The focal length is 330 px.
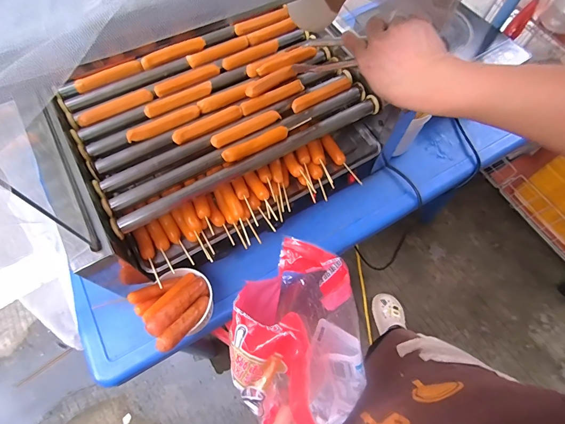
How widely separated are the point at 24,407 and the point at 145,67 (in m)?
1.197

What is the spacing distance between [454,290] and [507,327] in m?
0.220

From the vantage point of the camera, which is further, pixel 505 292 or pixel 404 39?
pixel 505 292

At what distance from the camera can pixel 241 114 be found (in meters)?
0.541

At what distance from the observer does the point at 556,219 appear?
1.221 meters

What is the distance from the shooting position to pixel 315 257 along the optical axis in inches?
18.01

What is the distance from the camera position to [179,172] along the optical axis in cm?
52.1

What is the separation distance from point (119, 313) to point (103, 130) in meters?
0.321

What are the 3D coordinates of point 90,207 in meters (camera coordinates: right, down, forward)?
(-0.254, -0.006, 0.433)

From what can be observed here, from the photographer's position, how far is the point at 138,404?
109.3cm

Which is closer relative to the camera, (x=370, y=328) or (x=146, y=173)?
(x=146, y=173)

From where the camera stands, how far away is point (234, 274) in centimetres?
64.4

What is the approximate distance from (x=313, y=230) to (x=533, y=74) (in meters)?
0.436

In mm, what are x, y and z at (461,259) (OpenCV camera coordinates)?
(753, 199, 1376)

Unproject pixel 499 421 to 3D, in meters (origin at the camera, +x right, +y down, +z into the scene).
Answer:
(0.177, 0.171, 0.267)

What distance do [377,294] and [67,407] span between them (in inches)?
44.86

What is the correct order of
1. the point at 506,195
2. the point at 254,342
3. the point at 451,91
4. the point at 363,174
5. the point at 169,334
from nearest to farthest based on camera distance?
the point at 451,91, the point at 254,342, the point at 169,334, the point at 363,174, the point at 506,195

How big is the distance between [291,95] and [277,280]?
315 millimetres

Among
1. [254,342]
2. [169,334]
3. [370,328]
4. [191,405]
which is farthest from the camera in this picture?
[370,328]

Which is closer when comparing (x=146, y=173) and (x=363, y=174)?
(x=146, y=173)

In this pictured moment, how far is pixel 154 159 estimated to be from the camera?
0.512 m

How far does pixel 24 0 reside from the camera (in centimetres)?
20.3

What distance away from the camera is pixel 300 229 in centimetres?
65.2
